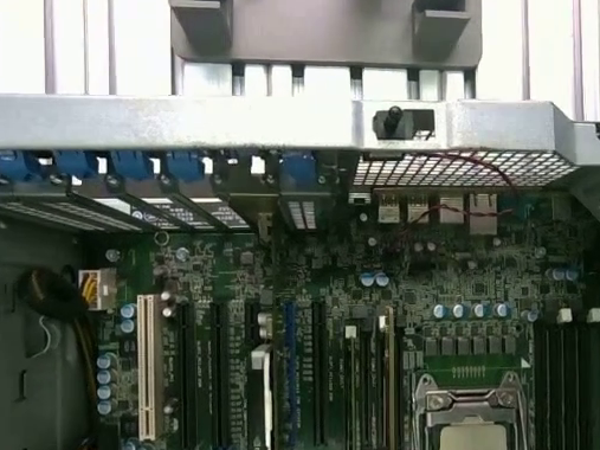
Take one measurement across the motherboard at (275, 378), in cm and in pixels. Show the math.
Actual size ≈ 27.2 cm
Edge pixels: (98, 404), (532, 342)
Size in the image = √((532 - 98)² + (404 - 342)²) = 438 px
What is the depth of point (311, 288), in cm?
29.6
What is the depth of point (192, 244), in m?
0.290
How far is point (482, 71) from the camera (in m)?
0.326
